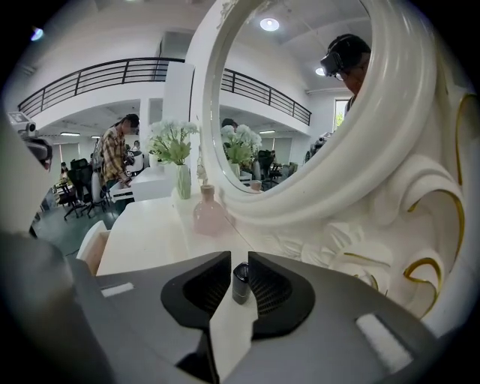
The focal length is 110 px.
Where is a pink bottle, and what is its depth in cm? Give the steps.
Position in the image: (208, 215)
Edge pixels: (209, 184), (209, 235)
Apparent span = 235 - 184 = 51 px
Real span ≈ 11.8 cm
Depth = focal length × real span / apparent span = 110 × 11.8 / 51 = 25.5 cm
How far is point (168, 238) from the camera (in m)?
0.331
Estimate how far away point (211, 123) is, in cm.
36.3
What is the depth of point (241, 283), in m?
0.109
